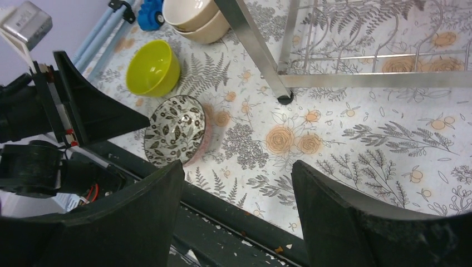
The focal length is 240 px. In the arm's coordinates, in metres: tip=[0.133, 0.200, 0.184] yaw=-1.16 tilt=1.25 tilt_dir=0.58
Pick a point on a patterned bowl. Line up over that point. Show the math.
Patterned bowl: at (177, 136)
Where the gripper would land: (303, 192)
Gap right in the picture ≈ -0.200 m
Gap up in the picture ≈ 0.102 m
Picture right, in the arm's axes = (cos(yaw), sin(yaw)) = (cos(-1.16), sin(-1.16)) = (0.399, -0.917)
Picture up, in the arm's axes = (-sin(yaw), cos(yaw)) = (0.917, 0.399)
Move = gap right * picture right + gap up * picture up = -0.200 * (0.399, -0.917) + 0.102 * (0.917, 0.399) = (0.014, 0.224) m
New position = tip + move = (0.133, 0.200) + (0.014, 0.224) = (0.147, 0.424) m
Length of the move = sqrt(0.014^2 + 0.224^2) = 0.224 m
Lined up before the move (within 0.02 m)? 0.224 >= 0.02, so no
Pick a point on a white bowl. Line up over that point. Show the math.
White bowl: at (187, 14)
Where the gripper would land: (303, 192)
Gap right in the picture ≈ -0.150 m
Gap up in the picture ≈ 0.294 m
Picture right, in the arm's axes = (cos(yaw), sin(yaw)) = (cos(-1.16), sin(-1.16)) = (0.399, -0.917)
Picture up, in the arm's axes = (-sin(yaw), cos(yaw)) = (0.917, 0.399)
Move = gap right * picture right + gap up * picture up = -0.150 * (0.399, -0.917) + 0.294 * (0.917, 0.399) = (0.210, 0.255) m
New position = tip + move = (0.133, 0.200) + (0.210, 0.255) = (0.343, 0.455) m
Length of the move = sqrt(0.210^2 + 0.255^2) = 0.330 m
Lined up before the move (within 0.02 m)? 0.330 >= 0.02, so no
